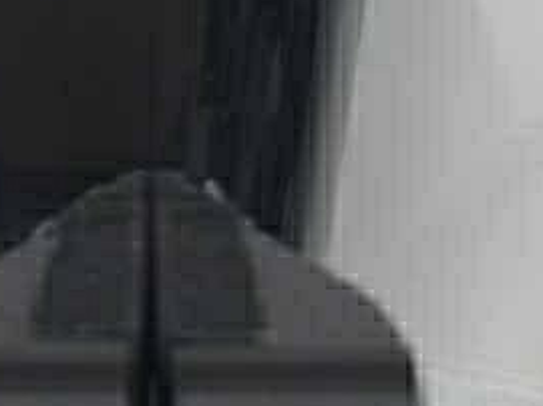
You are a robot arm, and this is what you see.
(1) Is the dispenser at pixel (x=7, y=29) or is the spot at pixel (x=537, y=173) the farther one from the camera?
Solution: The spot at pixel (x=537, y=173).
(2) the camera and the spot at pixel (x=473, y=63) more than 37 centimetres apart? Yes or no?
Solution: yes
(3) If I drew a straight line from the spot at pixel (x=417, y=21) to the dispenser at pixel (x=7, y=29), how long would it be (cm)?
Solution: About 23.9 centimetres, straight-line.
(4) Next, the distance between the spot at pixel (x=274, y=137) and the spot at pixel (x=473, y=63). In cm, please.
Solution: Somewhere around 17.4 centimetres.
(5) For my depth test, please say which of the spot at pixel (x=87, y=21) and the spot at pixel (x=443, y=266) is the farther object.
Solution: The spot at pixel (x=443, y=266) is deeper.
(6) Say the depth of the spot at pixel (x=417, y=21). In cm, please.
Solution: Maybe 67.0 centimetres.
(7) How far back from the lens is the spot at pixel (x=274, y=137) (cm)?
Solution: It's roughly 53.8 centimetres from the lens.
